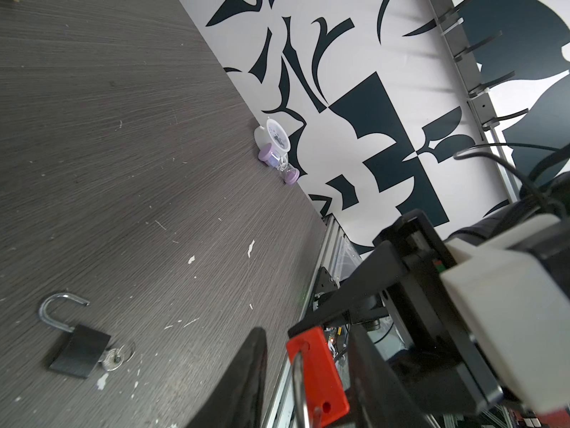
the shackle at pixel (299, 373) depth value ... 4.9 inches
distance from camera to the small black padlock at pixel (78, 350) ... 8.6 inches
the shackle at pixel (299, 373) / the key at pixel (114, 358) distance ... 8.0 inches
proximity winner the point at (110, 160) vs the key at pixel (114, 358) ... the key at pixel (114, 358)
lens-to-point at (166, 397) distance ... 10.2 inches
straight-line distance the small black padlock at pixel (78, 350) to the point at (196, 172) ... 9.7 inches
